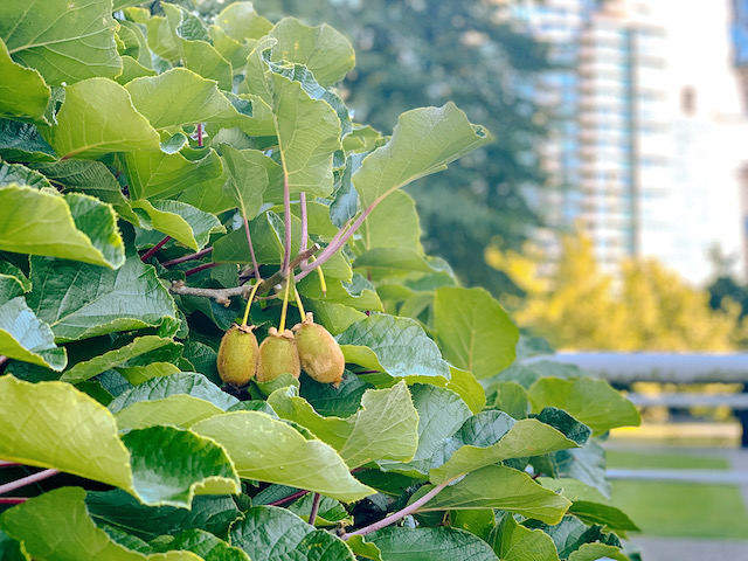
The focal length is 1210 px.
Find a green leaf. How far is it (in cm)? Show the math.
Pixel: (281, 454)
Edges: (201, 421), (369, 493)
Apparent size = √((369 − 201)² + (493 − 421)²) = 183 px
Physical size ≈ 12.3 cm
Depth = focal length × physical size ÷ apparent size = 1210 × 12.3 ÷ 183 = 81.3 cm
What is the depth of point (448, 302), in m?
1.310
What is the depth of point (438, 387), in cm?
103.9
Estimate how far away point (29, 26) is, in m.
0.930
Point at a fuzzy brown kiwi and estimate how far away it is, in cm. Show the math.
Pixel: (319, 352)
Edges: (303, 323), (337, 386)
Apparent size = √((337 − 303)² + (386 − 323)²) = 72 px
Physical size ≈ 5.7 cm
Depth = focal length × physical size ÷ apparent size = 1210 × 5.7 ÷ 72 = 95.8 cm
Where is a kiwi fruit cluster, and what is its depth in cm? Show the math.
Pixel: (279, 354)
Edges: (219, 357), (341, 352)
Apparent size = √((341 − 219)² + (357 − 352)²) = 122 px
Physical size ≈ 9.8 cm
Depth = focal length × physical size ÷ apparent size = 1210 × 9.8 ÷ 122 = 97.2 cm
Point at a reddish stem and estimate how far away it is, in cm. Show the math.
Pixel: (187, 257)
Edges: (161, 265), (212, 249)
Apparent size = √((212 − 161)² + (265 − 249)²) = 53 px
Physical size ≈ 4.7 cm
Depth = focal length × physical size ÷ apparent size = 1210 × 4.7 ÷ 53 = 107.3 cm
